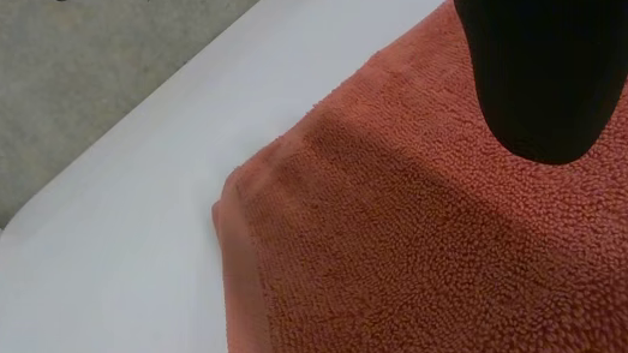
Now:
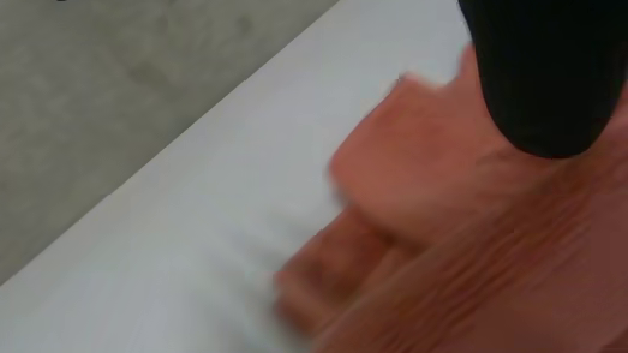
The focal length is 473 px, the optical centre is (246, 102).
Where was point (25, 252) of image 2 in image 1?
[172, 63]
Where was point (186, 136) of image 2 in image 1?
out of view
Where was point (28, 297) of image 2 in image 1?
[185, 93]
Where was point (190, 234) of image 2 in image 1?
[361, 15]
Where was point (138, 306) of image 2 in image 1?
[318, 74]
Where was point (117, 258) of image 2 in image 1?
[277, 49]
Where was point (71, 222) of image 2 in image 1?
[212, 37]
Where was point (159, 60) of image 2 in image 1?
out of view
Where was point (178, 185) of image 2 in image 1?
out of view
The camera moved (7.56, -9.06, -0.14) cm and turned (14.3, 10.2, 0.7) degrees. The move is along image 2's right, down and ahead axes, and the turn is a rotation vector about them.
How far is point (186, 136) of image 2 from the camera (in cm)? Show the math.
Match in image 1: out of view, so can't triangulate
Depth: about 68.4 cm
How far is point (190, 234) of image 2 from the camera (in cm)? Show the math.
Match in image 1: (361, 15)
Lens distortion: small
Without the rotation = (361, 15) rotated by (-14.3, -10.2, -0.7) degrees = (273, 134)
Shift in y = 134 - 234 = -100 px
Pixels from centre = 134 - 102 = 32 px
Depth = (focal length * move down - pixels from centre * move ahead) / shift = (473 * (-9.06) - 32 * (-0.14)) / (-100) = (-4285.38 - (-4.48)) / (-100) = -4280.9 / (-100) = 42.8 cm
